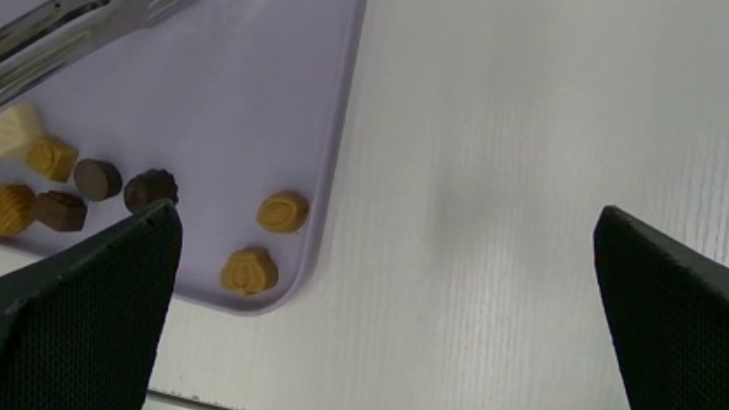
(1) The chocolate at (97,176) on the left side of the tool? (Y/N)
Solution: Y
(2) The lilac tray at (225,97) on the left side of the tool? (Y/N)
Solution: Y
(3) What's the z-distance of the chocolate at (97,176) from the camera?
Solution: About 0.371 m
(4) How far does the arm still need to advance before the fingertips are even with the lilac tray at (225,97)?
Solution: About 0.172 m
